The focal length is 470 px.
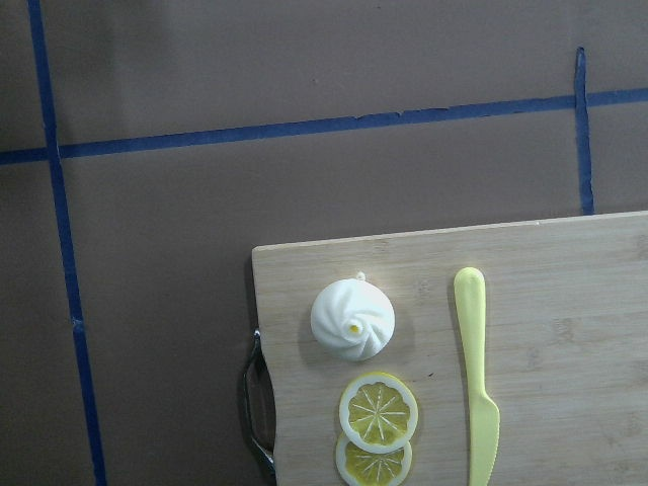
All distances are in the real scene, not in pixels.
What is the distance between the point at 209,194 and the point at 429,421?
0.790ft

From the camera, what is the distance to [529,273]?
35.2cm

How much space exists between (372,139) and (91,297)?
0.815 feet

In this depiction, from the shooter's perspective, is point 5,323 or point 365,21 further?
point 5,323

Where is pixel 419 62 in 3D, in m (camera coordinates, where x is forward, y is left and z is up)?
(0.349, -0.070, 0.136)

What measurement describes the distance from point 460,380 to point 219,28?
12.60 inches

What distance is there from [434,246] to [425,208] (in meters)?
0.030

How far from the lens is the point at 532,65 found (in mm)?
347

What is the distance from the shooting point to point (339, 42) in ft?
1.145

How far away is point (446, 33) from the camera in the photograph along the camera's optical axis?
34.7 centimetres

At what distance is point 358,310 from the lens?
0.317 meters

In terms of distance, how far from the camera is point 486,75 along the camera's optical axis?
0.349m

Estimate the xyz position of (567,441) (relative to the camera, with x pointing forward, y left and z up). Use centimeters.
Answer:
(35.9, -18.6, -15.0)

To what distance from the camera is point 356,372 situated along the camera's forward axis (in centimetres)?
35.0

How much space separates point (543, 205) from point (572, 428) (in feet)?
0.566

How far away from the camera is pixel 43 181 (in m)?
0.361

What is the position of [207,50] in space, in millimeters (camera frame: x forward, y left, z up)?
(351, 88, 146)

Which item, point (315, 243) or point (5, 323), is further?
point (5, 323)

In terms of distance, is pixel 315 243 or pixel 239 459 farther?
pixel 239 459

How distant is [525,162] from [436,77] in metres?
0.092

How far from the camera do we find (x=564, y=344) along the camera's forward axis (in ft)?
1.164
